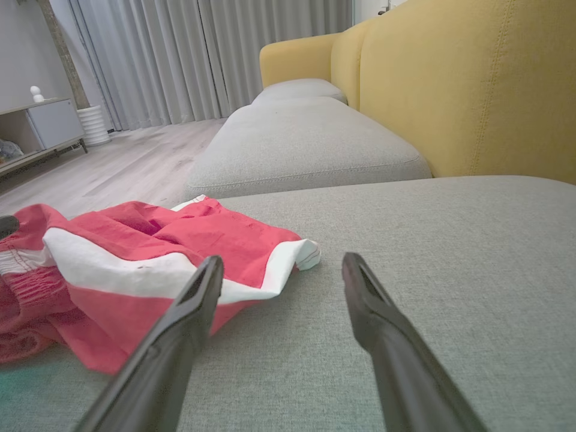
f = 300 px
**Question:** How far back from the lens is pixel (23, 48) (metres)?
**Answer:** Around 2.563 metres.

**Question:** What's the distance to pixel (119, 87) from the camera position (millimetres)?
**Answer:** About 3518 millimetres.

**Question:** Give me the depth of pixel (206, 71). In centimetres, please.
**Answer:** About 345.8 centimetres.

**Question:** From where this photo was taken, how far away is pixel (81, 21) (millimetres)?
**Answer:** Close to 3237 millimetres.

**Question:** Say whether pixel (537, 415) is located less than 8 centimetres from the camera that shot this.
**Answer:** no

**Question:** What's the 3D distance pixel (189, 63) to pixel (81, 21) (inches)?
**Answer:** Approximately 48.6 inches.

